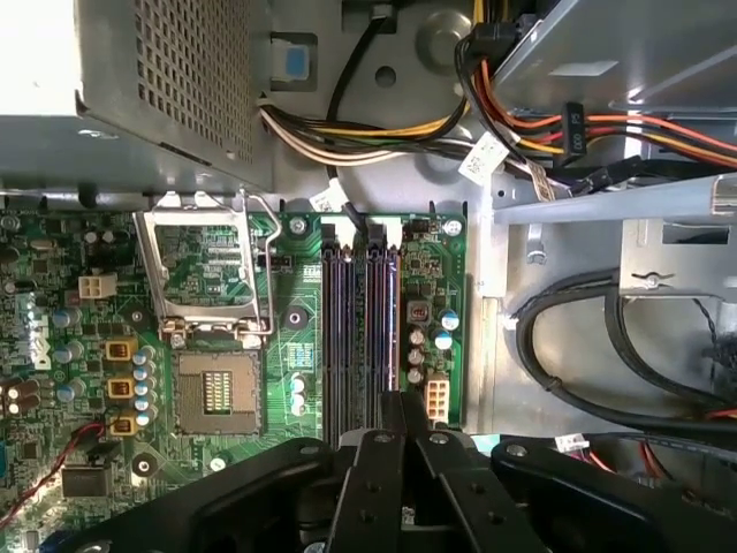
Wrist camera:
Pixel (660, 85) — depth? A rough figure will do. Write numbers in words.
Seven inches

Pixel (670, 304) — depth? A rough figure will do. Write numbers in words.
Nine inches

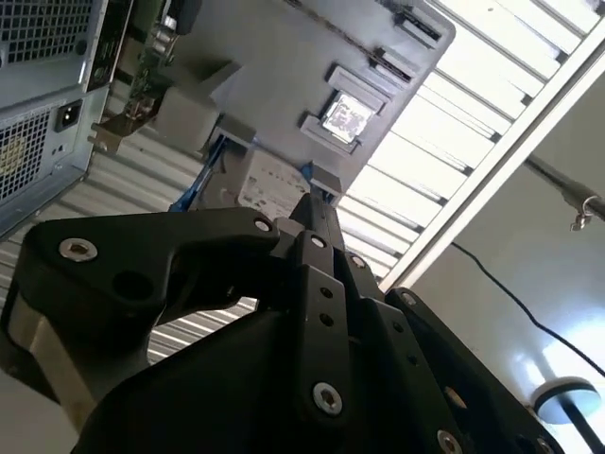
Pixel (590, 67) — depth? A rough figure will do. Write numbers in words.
Thirteen inches

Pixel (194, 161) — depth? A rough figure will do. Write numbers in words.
Fifteen inches

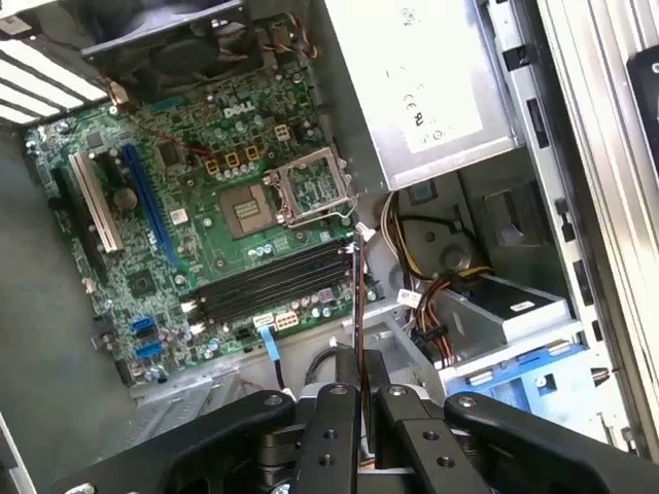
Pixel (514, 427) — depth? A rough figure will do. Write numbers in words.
Four inches

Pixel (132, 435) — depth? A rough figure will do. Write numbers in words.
Twelve inches

